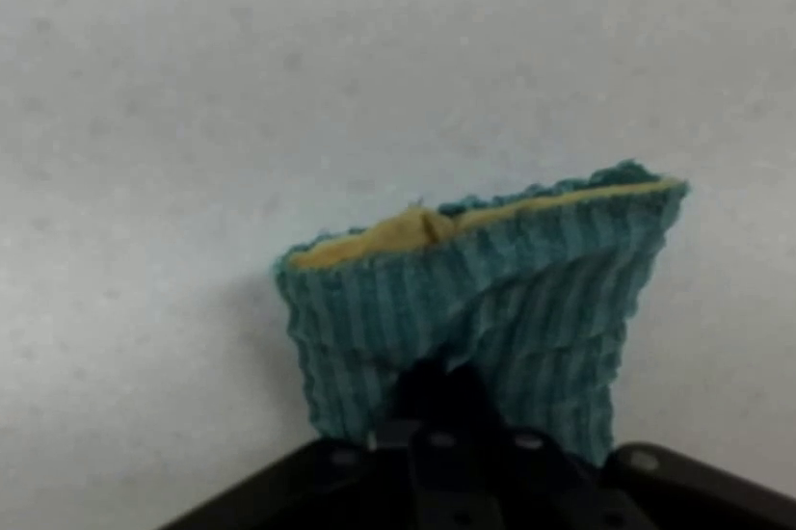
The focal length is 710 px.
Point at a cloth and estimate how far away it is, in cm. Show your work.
Position in the image: (492, 283)
Opposite edges: (303, 375), (636, 306)
Apparent span = sqrt((636 - 303)**2 + (375 - 306)**2) = 340 px
Actual span ~ 7.4 cm
Depth = focal length * actual span / apparent span = 710 * 7.4 / 340 = 15.5 cm
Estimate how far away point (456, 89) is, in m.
0.149
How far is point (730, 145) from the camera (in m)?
0.160
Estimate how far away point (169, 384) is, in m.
0.173
